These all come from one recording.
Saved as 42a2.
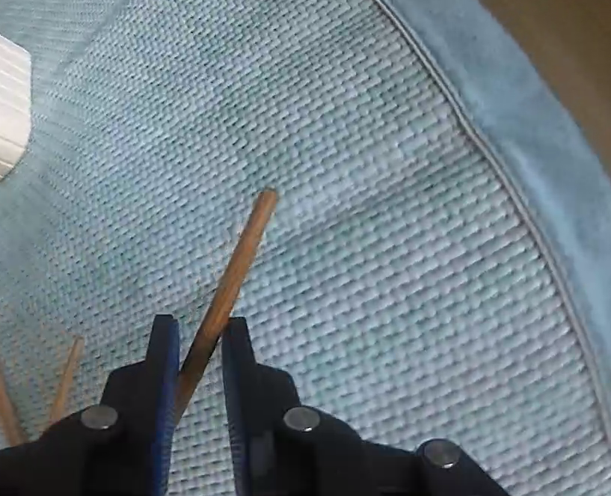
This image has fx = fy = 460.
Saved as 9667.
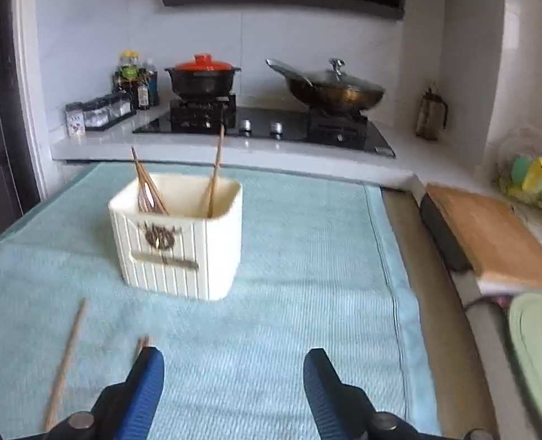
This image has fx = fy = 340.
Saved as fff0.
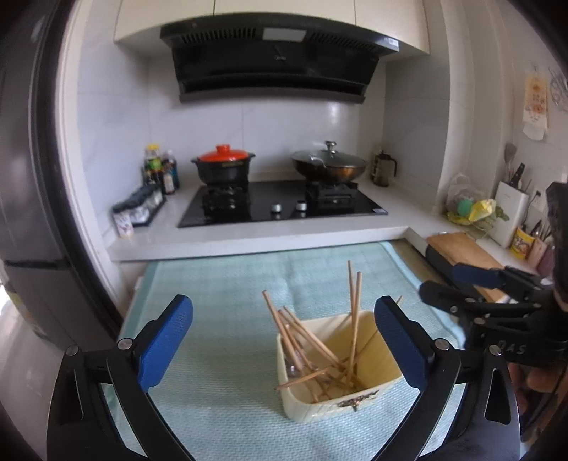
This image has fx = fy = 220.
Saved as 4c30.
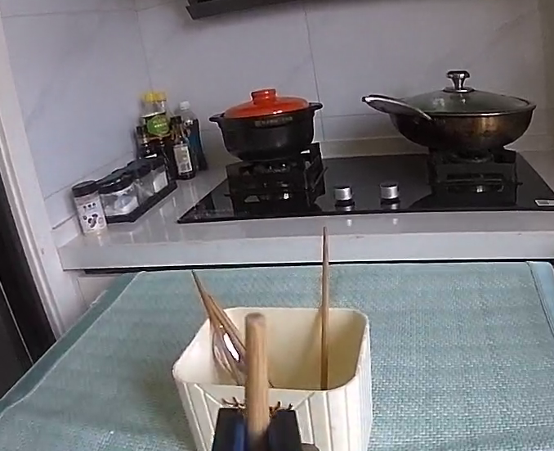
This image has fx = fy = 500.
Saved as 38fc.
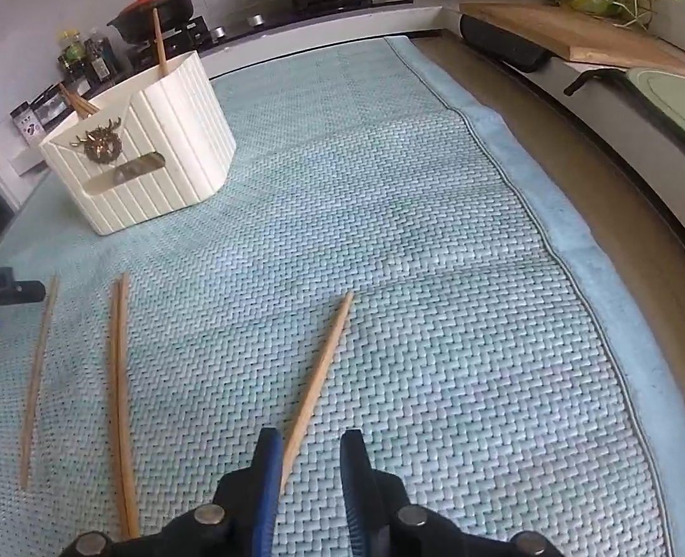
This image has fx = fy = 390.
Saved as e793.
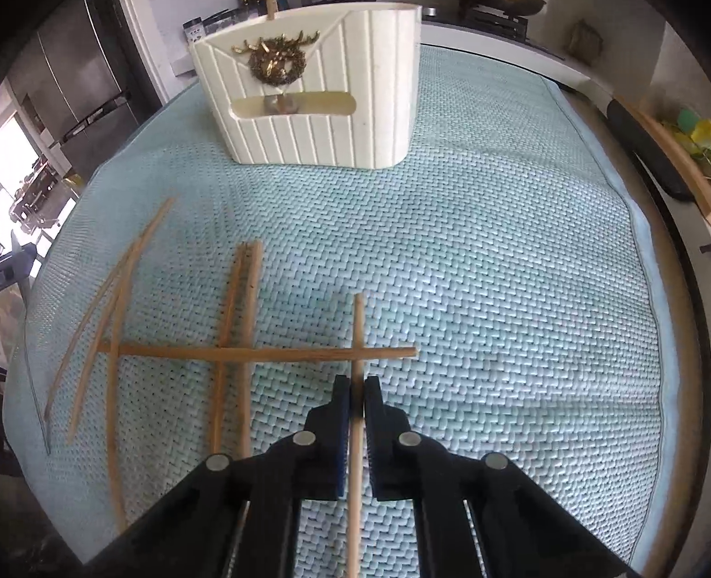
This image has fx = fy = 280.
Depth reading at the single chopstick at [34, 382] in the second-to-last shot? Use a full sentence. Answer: The distance between the lens and the single chopstick at [34, 382] in the second-to-last shot is 24.1 cm.
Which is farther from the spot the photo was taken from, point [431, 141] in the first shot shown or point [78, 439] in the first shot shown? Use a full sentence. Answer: Seen from the camera, of point [431, 141] in the first shot shown and point [78, 439] in the first shot shown the further one is point [431, 141] in the first shot shown.
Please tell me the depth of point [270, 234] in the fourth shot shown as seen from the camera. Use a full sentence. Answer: The distance between the lens and point [270, 234] in the fourth shot shown is 88.9 cm.
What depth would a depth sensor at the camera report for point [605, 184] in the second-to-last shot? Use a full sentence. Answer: From the lens, point [605, 184] in the second-to-last shot is about 27.0 cm away.
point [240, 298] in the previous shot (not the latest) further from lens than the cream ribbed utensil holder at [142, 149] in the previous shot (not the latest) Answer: No.
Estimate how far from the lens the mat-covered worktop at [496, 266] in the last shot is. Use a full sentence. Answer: From the lens, the mat-covered worktop at [496, 266] in the last shot is about 16.1 cm away.
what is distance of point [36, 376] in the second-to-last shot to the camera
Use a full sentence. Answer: Along the camera's viewing axis, point [36, 376] in the second-to-last shot is 24.6 cm out.
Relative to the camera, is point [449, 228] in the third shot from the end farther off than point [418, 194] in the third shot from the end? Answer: No.
